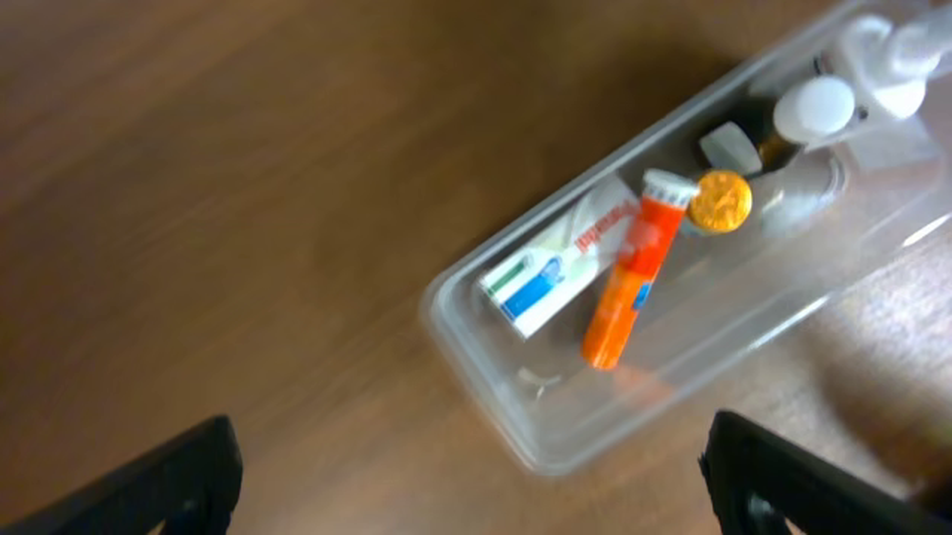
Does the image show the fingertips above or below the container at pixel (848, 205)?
below
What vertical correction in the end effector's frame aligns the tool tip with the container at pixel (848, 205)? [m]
0.043 down
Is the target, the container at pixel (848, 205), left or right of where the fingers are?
right
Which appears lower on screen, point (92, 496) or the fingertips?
point (92, 496)
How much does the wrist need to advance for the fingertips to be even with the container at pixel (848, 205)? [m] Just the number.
0.273
